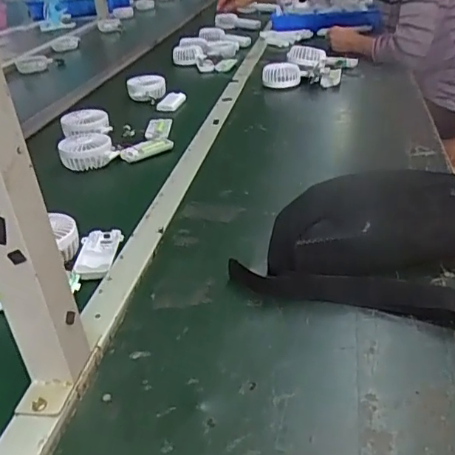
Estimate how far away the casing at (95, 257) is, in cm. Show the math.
Endpoints: (112, 229), (89, 280)
Real size ≈ 7.0 cm
Size in pixels = √((112 - 89)² + (280 - 229)²) = 56 px
Focal length ≈ 530 px
Depth = focal length · real size / size in pixels = 530 · 7.0 / 56 = 66.2 cm
